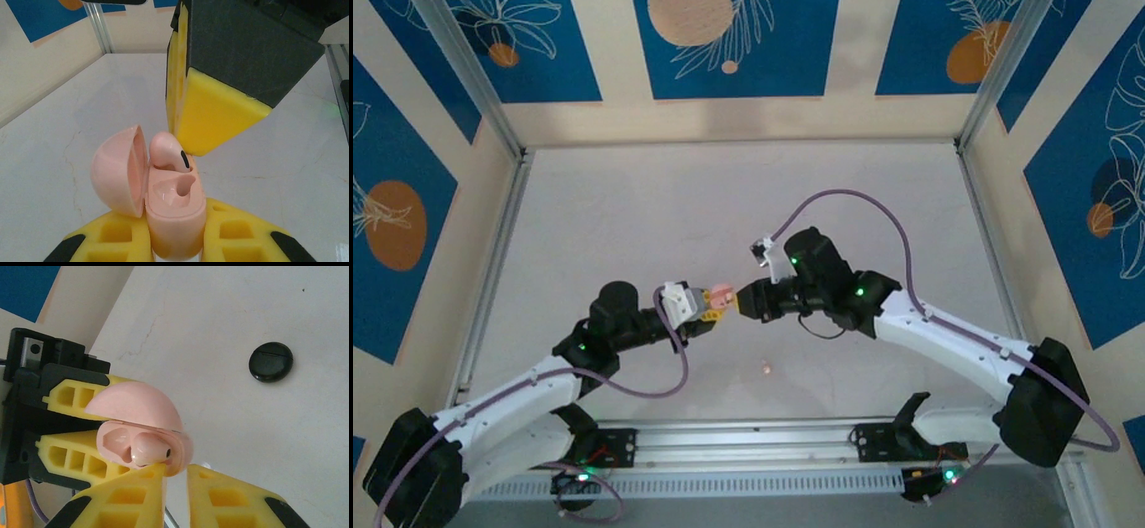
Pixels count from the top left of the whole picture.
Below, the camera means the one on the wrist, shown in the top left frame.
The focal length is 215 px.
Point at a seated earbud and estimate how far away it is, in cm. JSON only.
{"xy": [166, 153], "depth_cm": 8.3}
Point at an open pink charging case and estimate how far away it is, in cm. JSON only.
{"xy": [173, 213], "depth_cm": 6.6}
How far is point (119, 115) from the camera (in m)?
0.474
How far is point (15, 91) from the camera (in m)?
0.562
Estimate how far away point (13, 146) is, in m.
0.450
